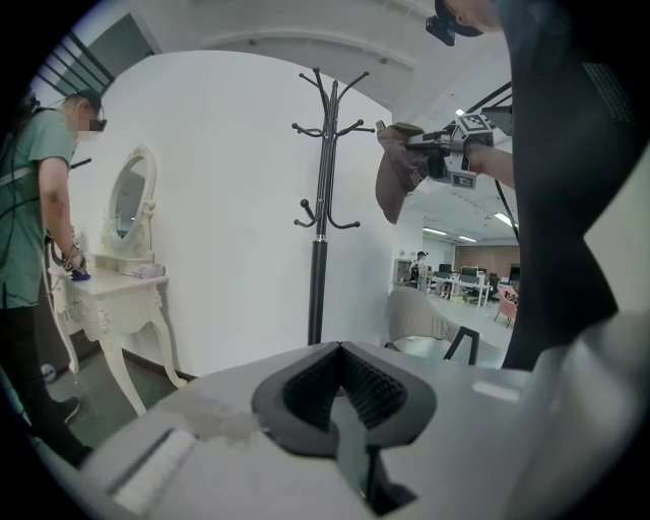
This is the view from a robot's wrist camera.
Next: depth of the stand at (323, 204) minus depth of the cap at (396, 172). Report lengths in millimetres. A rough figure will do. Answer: 130mm
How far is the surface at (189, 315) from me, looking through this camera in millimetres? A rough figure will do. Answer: 615mm
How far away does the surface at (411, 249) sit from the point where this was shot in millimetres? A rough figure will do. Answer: 3886mm
